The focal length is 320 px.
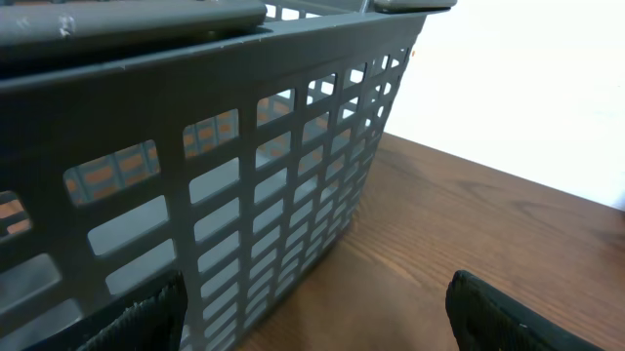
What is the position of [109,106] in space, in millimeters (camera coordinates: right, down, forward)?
(-50, -17, 77)

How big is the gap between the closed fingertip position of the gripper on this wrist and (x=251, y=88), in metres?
0.07

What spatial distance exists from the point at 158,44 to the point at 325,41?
7.4cm

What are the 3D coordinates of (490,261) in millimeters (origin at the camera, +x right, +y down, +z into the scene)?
(219, 107, 392)

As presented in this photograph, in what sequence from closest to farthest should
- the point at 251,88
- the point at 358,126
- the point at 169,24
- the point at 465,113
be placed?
the point at 169,24 < the point at 251,88 < the point at 358,126 < the point at 465,113

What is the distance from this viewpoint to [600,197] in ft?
1.72

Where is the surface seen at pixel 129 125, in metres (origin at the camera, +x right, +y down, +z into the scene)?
(-0.050, -0.014, 0.084)

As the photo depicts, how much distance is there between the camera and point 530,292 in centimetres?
35.8

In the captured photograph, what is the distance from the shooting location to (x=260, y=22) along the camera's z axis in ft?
0.31

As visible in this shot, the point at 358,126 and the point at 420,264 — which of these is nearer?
the point at 358,126

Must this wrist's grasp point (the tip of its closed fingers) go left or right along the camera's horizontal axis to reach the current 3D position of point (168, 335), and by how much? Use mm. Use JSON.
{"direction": "left", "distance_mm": 40}

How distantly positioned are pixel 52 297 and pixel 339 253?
311mm

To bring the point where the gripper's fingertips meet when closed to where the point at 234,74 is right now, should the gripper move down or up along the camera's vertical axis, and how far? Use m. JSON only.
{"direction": "up", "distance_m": 0.067}

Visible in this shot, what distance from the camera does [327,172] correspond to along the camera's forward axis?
231 millimetres

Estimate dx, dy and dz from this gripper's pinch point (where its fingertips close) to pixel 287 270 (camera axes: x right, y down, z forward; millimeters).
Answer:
(-22, 44, 166)

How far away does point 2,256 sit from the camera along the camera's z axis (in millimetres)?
78

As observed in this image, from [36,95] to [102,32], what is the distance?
19mm

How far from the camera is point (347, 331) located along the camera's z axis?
0.30 metres

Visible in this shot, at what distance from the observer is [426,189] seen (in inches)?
20.03

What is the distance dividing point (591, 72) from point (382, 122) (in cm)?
41.0

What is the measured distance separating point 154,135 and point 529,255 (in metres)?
0.47

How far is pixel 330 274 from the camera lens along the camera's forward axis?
0.35 meters

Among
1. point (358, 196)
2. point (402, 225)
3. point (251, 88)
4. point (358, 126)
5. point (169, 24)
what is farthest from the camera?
point (402, 225)

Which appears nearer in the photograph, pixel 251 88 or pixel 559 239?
pixel 251 88

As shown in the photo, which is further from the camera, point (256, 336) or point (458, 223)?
point (458, 223)

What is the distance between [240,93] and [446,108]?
56.3cm

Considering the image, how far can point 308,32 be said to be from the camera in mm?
118
